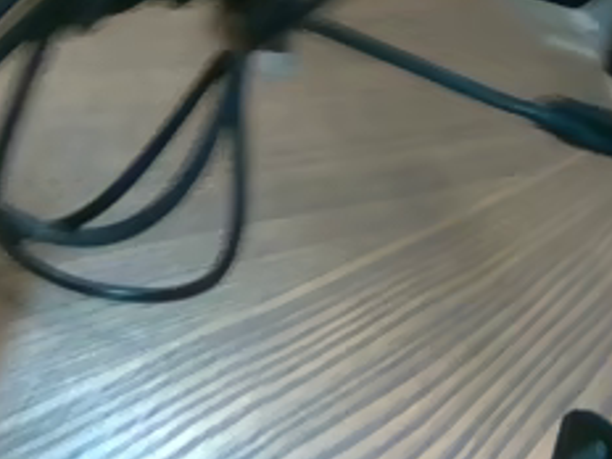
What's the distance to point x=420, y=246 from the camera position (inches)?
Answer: I'd say 15.6 inches.
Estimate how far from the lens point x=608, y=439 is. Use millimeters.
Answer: Estimated at 90 millimeters.
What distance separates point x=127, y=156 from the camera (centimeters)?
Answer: It's 28.7 centimeters away.
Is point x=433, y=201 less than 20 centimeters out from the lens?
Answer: no
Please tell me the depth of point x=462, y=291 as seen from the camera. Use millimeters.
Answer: 407 millimeters or so.
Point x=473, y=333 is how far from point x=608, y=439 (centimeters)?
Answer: About 31.0 centimeters, straight-line.
